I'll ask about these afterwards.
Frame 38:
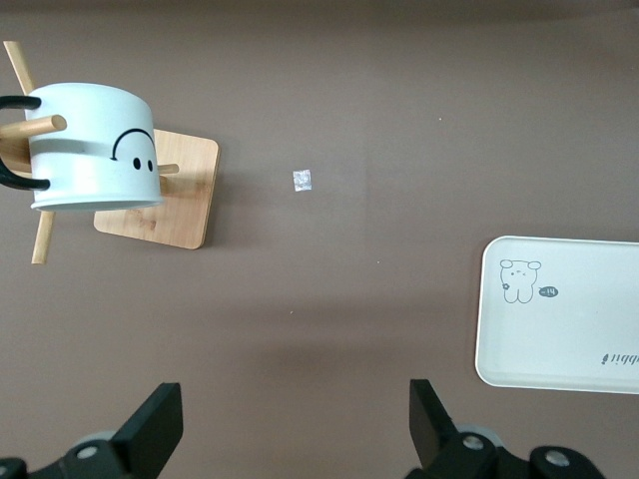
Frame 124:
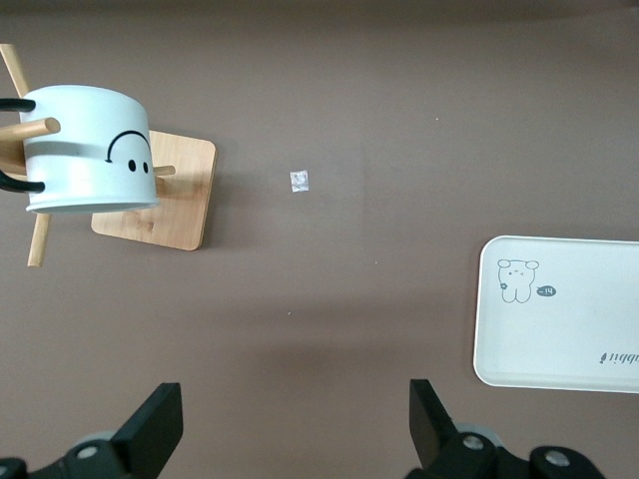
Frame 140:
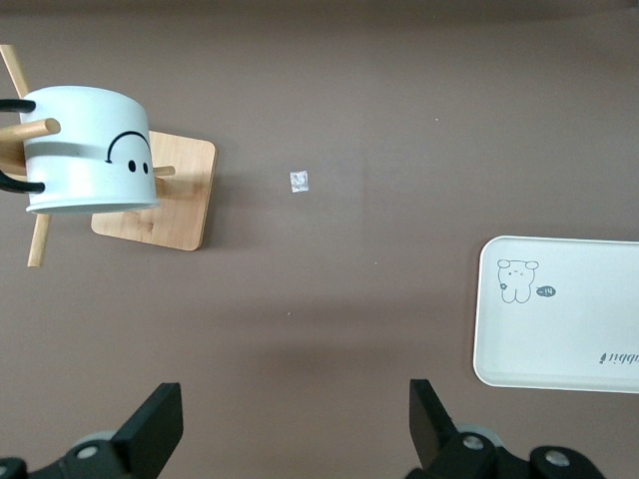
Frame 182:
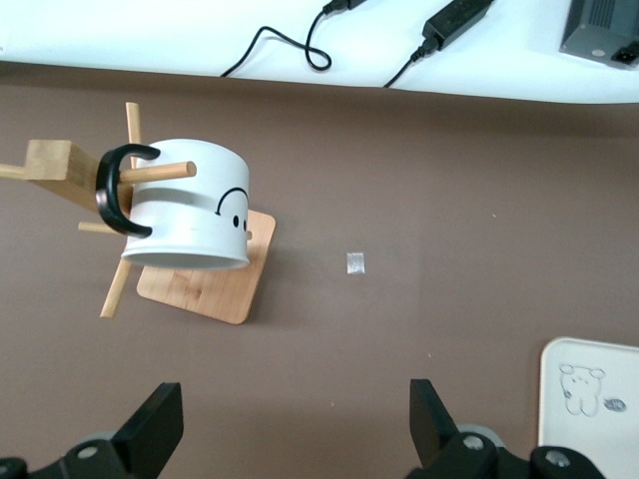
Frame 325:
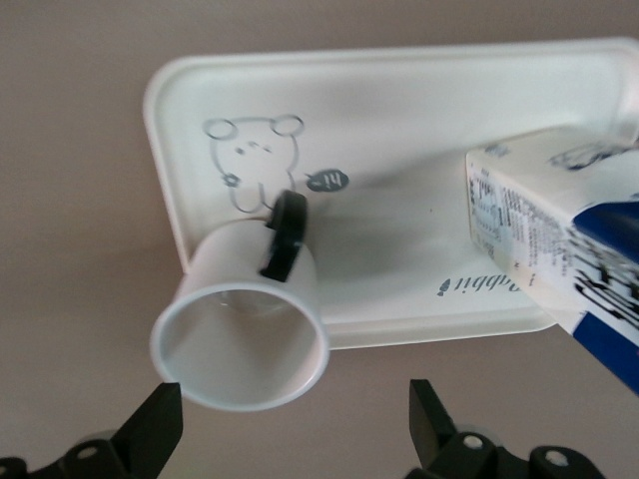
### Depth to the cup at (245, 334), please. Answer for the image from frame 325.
Its depth is about 28.0 centimeters.

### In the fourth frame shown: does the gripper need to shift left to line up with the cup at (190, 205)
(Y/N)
Y

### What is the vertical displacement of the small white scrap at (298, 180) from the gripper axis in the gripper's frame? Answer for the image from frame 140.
Just 11.9 centimeters up.

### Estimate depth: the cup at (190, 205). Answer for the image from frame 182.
I'd estimate 27.1 centimeters.

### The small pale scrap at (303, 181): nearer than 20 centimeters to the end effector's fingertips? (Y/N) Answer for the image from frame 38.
N

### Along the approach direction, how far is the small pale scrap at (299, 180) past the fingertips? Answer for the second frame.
40.6 centimeters in the pointing direction.

